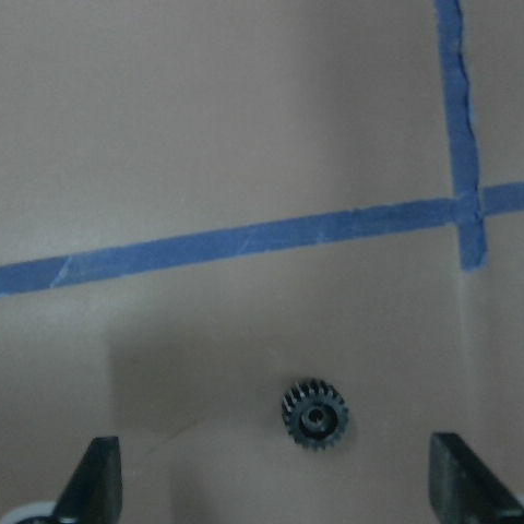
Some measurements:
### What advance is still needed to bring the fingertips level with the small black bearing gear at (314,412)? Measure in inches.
Still 0.7 in.

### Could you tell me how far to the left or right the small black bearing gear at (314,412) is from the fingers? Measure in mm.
16 mm right.

